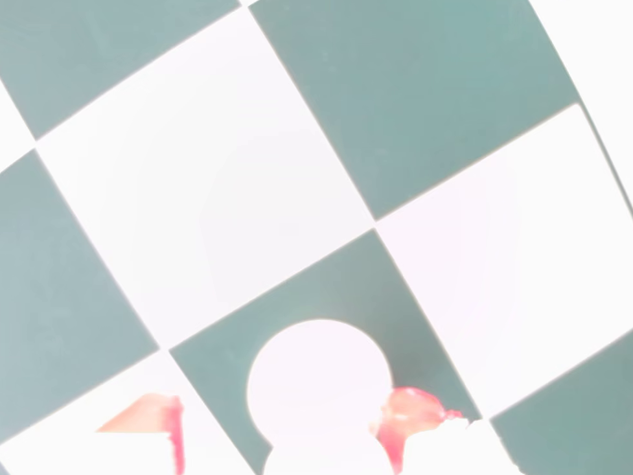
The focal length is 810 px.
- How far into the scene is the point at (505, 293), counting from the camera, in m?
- approximately 0.123m
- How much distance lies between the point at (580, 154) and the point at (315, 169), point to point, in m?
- approximately 0.042m
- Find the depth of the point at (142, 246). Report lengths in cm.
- approximately 12.0cm
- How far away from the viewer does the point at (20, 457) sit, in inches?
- approximately 5.0in
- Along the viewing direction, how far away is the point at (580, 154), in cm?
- approximately 11.9cm
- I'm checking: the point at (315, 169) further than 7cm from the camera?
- yes
